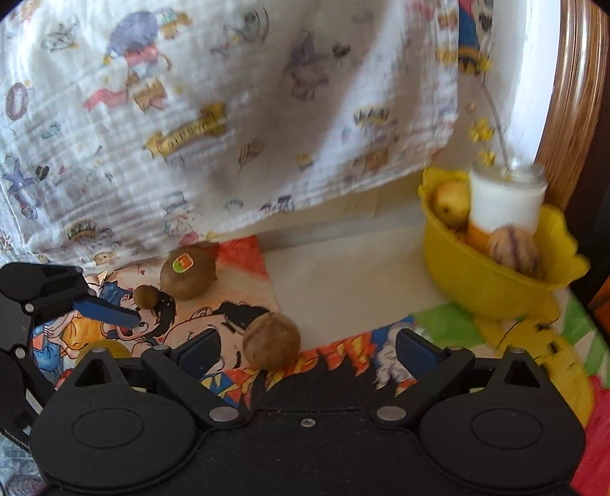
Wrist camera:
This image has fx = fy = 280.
<question>Is it the case that the spot at <133, 321> lies farther from the camera than the spot at <342, 100>? Reply YES or NO.</question>
<answer>NO.</answer>
<question>Is it the case that the spot at <428, 205> lies farther from the camera than the spot at <212, 36>? Reply YES or NO.</question>
<answer>YES.</answer>
<question>Is it the case that the spot at <252, 384> lies farther from the camera than the spot at <451, 388>? Reply YES or NO.</question>
<answer>YES.</answer>
<question>From the viewpoint of this shot, is the spot at <433, 47> under 9.1cm away? Reply YES or NO.</question>
<answer>NO.</answer>
